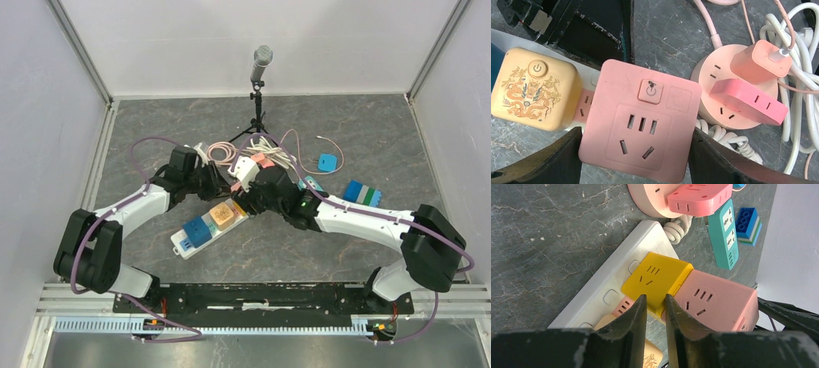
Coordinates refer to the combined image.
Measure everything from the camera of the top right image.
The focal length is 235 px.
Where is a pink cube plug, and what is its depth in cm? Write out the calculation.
Pixel: (637, 120)
Edges: (627, 173), (651, 69)
Span in the image = sqrt((651 - 627)^2 + (173 - 69)^2) = 107 px
Actual span: about 5.8 cm
Distance from the camera = focal length * actual span / span in the image = 235 * 5.8 / 107 = 12.7 cm
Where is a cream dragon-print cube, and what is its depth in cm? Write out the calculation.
Pixel: (531, 90)
Edges: (526, 124), (546, 56)
Span in the image = sqrt((546 - 526)^2 + (124 - 56)^2) = 71 px
Actual span: about 5.4 cm
Distance from the camera = focal length * actual span / span in the image = 235 * 5.4 / 71 = 17.9 cm
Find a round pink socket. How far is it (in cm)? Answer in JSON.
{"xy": [713, 77], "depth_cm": 26.6}
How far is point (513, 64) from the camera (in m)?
0.176
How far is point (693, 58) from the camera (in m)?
0.296
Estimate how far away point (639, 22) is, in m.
0.291
